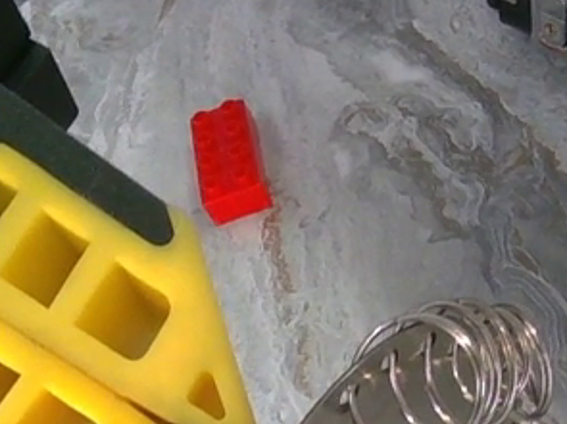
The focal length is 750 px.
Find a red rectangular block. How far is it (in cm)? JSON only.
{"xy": [233, 188], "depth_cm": 37.2}
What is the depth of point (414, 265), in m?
0.334
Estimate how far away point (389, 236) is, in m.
0.347
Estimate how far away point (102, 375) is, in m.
0.097
